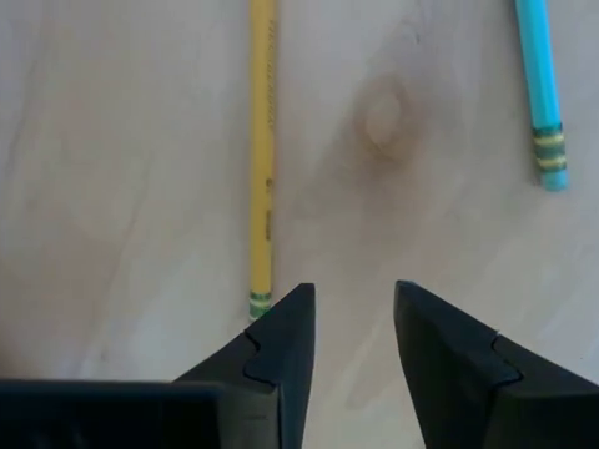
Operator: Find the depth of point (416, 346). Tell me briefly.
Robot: Point (416, 346) has a depth from the camera of 0.087 m.
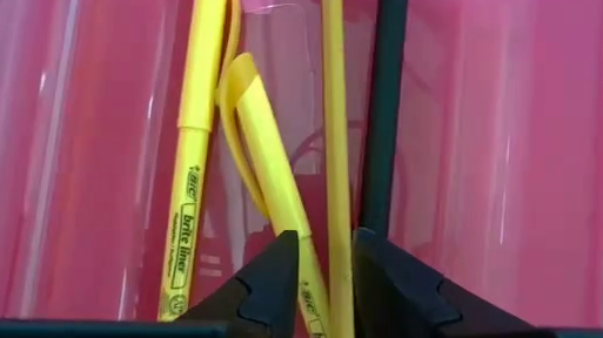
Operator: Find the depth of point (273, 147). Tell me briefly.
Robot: Point (273, 147) has a depth from the camera of 0.120 m.
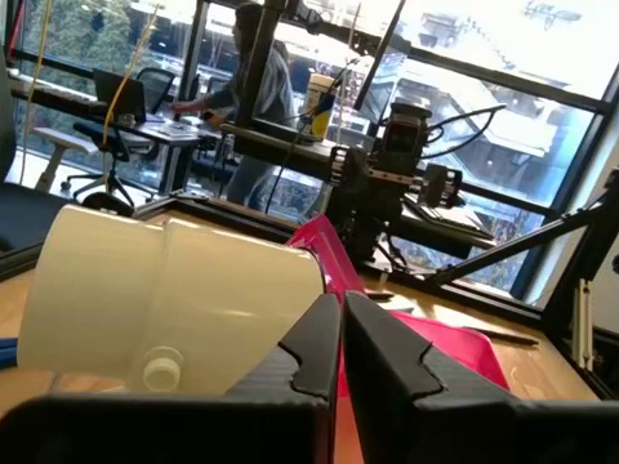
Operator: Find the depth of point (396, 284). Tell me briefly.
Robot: Point (396, 284) has a depth from the camera of 0.764 m.
